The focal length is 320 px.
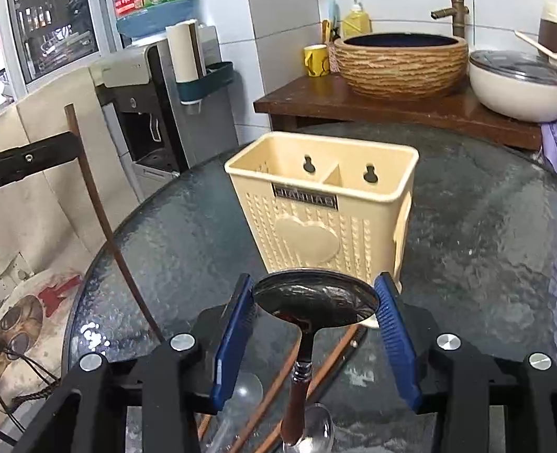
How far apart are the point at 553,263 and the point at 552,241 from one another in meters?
0.04

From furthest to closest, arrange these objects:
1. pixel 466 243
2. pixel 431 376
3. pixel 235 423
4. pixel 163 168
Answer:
pixel 163 168, pixel 466 243, pixel 235 423, pixel 431 376

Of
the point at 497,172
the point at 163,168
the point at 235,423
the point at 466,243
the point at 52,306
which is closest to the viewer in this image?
the point at 235,423

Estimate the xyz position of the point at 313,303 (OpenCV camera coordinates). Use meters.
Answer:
(0.012, 0.028, 0.113)

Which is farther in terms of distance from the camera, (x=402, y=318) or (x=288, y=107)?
(x=288, y=107)

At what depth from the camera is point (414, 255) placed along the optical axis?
0.35 metres

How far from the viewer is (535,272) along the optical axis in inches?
10.95

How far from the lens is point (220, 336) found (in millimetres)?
83

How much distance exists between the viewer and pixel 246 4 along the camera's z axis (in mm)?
780

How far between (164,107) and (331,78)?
549 mm

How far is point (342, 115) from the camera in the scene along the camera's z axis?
771 mm

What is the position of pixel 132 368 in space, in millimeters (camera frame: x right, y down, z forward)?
(-40, 38, 74)

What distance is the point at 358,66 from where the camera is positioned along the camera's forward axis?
712 mm

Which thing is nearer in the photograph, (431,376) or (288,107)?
(431,376)

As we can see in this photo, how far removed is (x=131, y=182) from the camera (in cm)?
118.0

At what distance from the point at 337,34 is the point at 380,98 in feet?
1.40

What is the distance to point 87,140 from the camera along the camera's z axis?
3.205 ft

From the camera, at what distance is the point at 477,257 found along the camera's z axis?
0.32 metres

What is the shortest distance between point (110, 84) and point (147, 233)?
2.435 ft

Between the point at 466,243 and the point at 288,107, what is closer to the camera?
the point at 466,243

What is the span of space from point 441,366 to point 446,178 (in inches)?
17.86

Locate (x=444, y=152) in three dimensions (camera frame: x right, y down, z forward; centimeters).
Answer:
(29.4, -12.8, 50.9)

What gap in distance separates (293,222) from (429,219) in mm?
228
